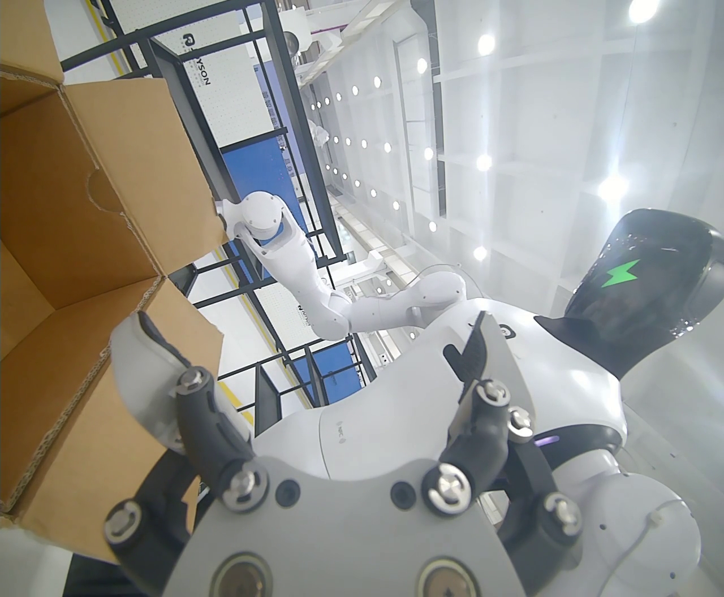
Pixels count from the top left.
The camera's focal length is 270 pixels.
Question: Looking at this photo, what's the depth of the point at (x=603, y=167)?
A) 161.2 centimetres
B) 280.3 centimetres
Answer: B

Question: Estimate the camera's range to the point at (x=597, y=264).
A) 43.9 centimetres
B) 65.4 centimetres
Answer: A

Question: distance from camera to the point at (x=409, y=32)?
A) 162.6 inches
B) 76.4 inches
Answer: A

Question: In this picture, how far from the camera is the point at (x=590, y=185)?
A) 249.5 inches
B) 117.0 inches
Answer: B

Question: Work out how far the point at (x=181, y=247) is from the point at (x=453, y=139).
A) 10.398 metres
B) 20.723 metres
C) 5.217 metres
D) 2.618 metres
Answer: C

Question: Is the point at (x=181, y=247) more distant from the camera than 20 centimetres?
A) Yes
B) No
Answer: A

